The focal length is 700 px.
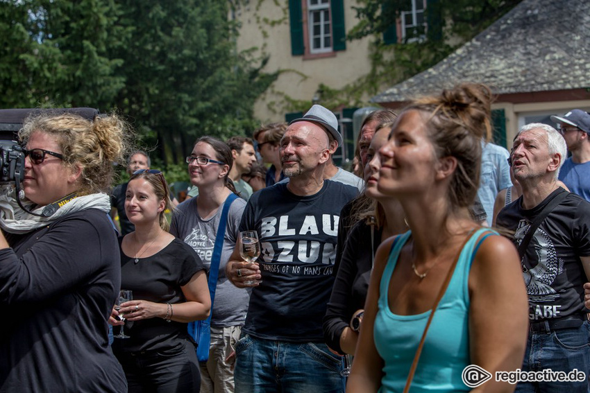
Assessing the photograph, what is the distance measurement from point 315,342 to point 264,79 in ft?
62.4

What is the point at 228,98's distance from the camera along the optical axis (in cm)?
2142

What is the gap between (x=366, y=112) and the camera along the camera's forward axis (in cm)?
1391

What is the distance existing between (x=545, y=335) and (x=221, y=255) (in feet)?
7.41

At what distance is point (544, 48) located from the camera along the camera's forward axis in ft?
47.6

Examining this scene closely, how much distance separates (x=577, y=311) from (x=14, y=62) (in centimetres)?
1731

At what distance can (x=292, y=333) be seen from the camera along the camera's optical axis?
380cm

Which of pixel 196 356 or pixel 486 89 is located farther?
pixel 196 356

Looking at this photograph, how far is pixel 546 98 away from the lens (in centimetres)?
1403

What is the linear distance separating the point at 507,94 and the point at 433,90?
40.9 feet

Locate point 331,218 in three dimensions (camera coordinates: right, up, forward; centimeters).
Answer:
(21, -13, 398)

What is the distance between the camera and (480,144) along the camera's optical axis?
2285 millimetres

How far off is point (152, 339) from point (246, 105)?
18.4 metres

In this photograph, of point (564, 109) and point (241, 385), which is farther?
point (564, 109)

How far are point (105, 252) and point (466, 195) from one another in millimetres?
1514

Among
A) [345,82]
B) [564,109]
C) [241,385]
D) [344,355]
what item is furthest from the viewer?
[345,82]

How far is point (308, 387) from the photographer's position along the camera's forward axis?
3.71 metres

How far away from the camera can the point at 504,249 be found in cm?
204

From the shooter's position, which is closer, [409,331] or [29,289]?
[409,331]

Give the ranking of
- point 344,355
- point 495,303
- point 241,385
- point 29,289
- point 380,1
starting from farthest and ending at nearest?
point 380,1, point 241,385, point 344,355, point 29,289, point 495,303

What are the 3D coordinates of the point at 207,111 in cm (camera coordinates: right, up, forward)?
(-269, 261, 2127)

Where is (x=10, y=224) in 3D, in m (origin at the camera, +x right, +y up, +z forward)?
(-1.18, -0.11, 2.87)

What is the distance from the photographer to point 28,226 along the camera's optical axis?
287 centimetres
